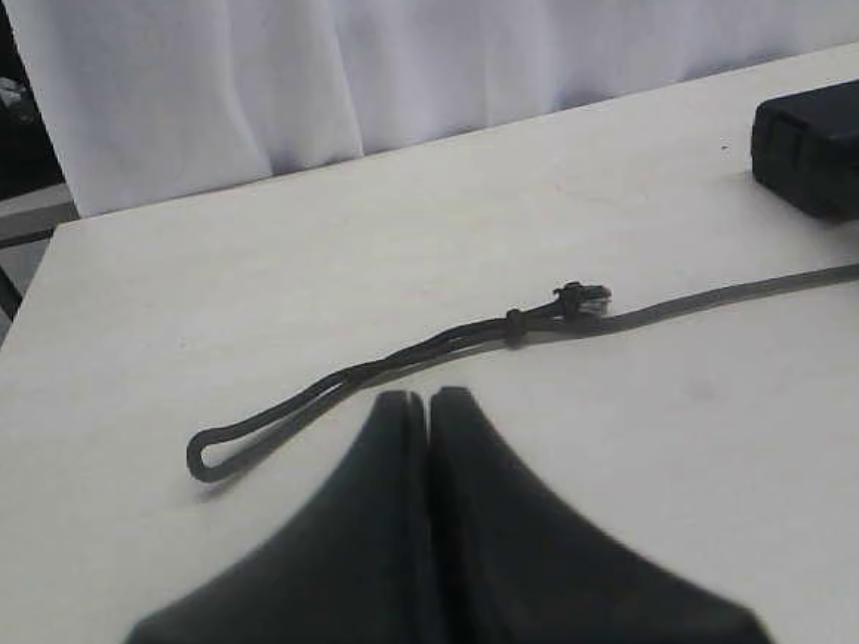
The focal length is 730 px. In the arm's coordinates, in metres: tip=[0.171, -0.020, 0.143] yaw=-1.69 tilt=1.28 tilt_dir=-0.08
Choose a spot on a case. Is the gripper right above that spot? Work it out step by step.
Case: at (831, 153)
Where the gripper would land: below the picture
Gap right in the picture ≈ 0.232 m
Gap up in the picture ≈ 0.324 m
Picture right, in the arm's axes = (cos(yaw), sin(yaw)) = (cos(-1.69), sin(-1.69)) = (-0.119, -0.993)
Picture up, in the arm's axes = (-sin(yaw), cos(yaw)) = (0.993, -0.119)
Move = gap right · picture right + gap up · picture up = 0.232 · (-0.119, -0.993) + 0.324 · (0.993, -0.119) = (0.294, -0.269) m
Target = tip + move = (0.171, -0.020) + (0.294, -0.269) = (0.465, -0.289) m
Distance to move = √(0.294² + (-0.269)²) = 0.398 m
Lined up (within 0.02 m)? 0.398 ≥ 0.02, so no
